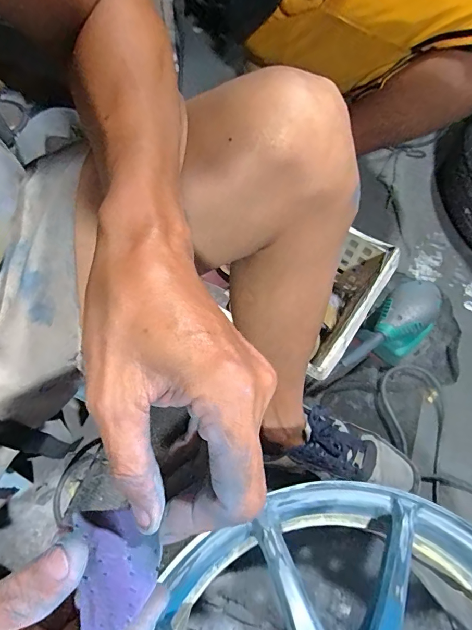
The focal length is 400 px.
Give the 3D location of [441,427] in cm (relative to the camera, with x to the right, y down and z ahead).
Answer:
(32.4, 17.7, 63.5)

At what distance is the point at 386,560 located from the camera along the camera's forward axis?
14.59 inches

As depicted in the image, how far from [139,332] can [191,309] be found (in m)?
0.024

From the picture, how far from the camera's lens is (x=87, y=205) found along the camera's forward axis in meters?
0.308

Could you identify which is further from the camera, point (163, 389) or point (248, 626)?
point (248, 626)

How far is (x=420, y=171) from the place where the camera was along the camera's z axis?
864 millimetres

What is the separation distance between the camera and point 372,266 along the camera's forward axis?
64.8 cm

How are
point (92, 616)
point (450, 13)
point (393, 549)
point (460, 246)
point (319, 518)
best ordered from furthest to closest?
point (460, 246) → point (450, 13) → point (319, 518) → point (393, 549) → point (92, 616)

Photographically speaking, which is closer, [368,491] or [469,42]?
[368,491]

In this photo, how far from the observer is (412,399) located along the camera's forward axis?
653 millimetres

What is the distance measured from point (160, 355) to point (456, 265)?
2.517ft

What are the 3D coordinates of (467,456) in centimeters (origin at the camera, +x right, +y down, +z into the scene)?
(35.3, 21.5, 61.5)

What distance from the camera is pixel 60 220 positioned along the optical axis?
31.8cm

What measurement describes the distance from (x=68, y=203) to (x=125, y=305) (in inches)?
7.71

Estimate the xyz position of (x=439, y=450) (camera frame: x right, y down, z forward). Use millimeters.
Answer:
(313, 208, 618)

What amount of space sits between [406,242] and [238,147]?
0.649 meters

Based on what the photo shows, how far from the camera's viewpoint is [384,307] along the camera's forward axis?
1.928 feet

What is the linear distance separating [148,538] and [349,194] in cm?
25.3

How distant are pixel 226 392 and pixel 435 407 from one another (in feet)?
1.984

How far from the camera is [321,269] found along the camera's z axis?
35.3 centimetres

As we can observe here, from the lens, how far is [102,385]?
0.548ft

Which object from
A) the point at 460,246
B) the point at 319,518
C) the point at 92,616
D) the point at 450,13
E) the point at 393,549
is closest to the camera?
the point at 92,616

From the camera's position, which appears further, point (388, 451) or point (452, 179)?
point (452, 179)
